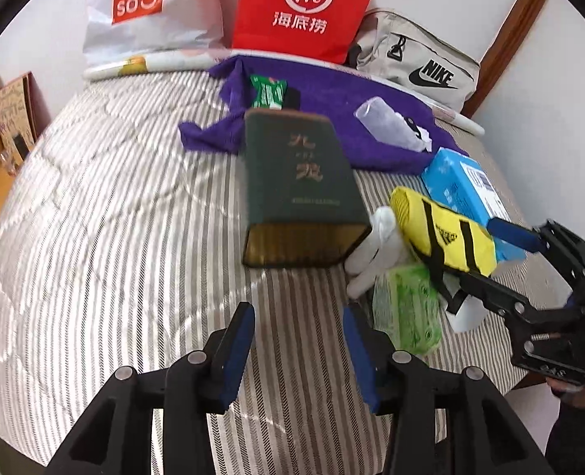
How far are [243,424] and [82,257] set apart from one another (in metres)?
0.175

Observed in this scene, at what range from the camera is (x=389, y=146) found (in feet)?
0.841

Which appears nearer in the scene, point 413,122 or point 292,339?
point 292,339

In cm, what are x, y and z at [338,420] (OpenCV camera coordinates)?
(3.2, 12.9, 14.2)

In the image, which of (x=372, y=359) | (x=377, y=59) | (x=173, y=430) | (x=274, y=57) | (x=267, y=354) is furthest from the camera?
(x=377, y=59)

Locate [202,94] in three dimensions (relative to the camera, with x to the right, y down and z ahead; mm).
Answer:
(-123, -196, 291)

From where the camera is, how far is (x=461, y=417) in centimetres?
4.8

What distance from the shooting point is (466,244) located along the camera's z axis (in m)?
0.180

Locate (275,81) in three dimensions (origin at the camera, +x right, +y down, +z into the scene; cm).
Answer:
(-2.6, -23.4, 32.9)

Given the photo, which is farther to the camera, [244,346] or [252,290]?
[252,290]

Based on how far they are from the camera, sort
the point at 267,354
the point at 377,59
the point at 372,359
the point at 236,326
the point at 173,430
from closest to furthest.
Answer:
the point at 173,430 < the point at 372,359 < the point at 236,326 < the point at 267,354 < the point at 377,59

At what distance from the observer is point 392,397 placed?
0.062 meters

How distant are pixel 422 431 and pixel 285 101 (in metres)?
0.341

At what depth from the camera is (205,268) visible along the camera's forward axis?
0.177 m

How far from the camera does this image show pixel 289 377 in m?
0.152

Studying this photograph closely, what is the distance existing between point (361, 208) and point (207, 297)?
12.0 cm

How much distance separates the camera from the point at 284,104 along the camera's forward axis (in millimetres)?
291

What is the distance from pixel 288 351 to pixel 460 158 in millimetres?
298

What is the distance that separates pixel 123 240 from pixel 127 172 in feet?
0.252

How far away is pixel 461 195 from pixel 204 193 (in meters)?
0.267

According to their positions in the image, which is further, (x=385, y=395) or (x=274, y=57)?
(x=274, y=57)

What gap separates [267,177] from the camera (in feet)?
0.498

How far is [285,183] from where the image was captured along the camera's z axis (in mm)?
152
